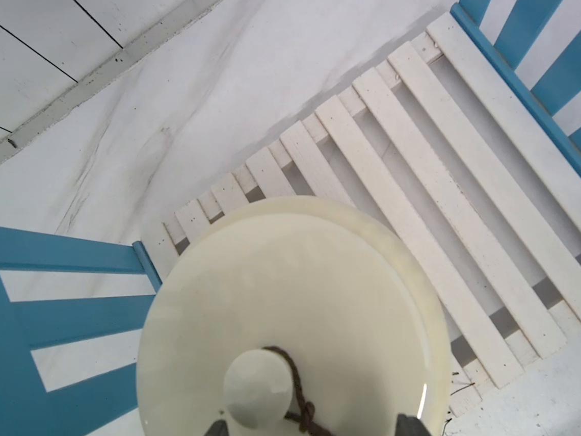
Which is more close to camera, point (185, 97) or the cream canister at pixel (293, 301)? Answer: The cream canister at pixel (293, 301)
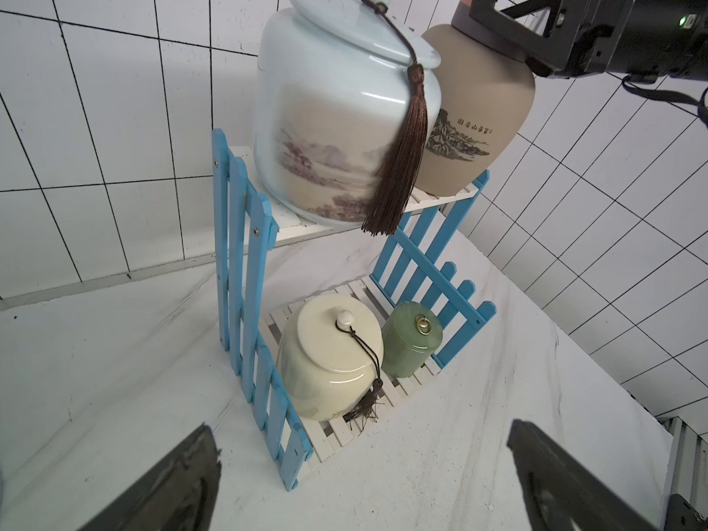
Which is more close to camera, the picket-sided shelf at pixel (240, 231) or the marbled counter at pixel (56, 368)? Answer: The picket-sided shelf
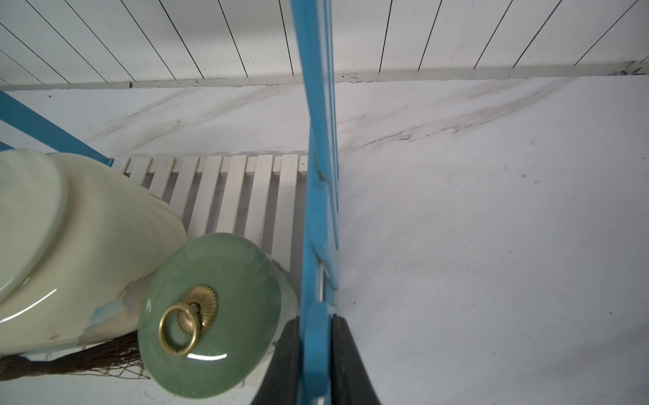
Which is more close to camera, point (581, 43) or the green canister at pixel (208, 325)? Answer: The green canister at pixel (208, 325)
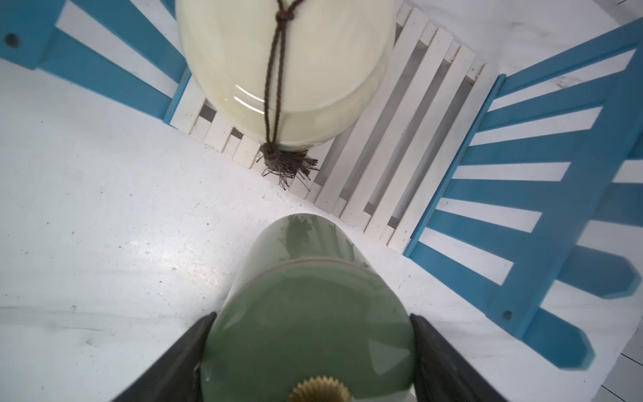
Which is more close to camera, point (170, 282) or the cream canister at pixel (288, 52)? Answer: The cream canister at pixel (288, 52)
